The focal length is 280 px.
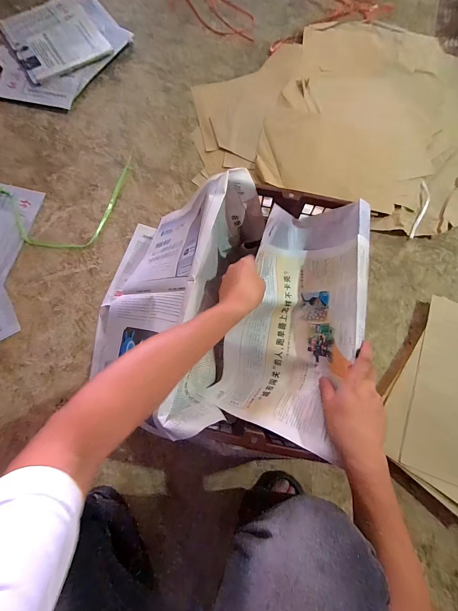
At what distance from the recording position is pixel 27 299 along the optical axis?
79.6 cm

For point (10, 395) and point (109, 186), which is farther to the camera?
point (109, 186)

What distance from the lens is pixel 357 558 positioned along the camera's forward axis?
0.257 m

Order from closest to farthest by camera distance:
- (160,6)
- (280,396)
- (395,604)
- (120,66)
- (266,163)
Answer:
1. (395,604)
2. (280,396)
3. (266,163)
4. (120,66)
5. (160,6)

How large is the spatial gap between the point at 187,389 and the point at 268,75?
1.059 meters

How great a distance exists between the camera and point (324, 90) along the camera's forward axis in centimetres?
96.2

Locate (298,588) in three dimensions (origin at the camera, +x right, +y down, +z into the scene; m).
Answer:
(0.058, 0.237, 0.234)

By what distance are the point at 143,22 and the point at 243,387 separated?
1.363 m

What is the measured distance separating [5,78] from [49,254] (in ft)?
2.149

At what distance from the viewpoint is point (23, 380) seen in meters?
0.724

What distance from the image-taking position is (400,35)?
102.5 centimetres

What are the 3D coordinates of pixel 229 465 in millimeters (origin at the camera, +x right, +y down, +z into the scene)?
(2, 397, 694)

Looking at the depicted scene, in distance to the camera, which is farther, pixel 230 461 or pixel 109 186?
pixel 109 186

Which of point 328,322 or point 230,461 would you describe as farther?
point 230,461

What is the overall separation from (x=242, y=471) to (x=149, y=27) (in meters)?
1.519

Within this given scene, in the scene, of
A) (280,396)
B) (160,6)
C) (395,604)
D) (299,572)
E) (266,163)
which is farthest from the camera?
(160,6)

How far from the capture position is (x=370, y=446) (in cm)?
39.2

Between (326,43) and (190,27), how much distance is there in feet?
1.674

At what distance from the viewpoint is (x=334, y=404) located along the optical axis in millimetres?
434

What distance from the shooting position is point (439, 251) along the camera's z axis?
0.823m

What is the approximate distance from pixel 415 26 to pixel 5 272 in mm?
1692

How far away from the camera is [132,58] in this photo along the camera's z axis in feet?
3.254

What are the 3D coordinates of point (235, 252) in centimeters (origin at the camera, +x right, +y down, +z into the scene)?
(1.5, -12.8, 67.1)
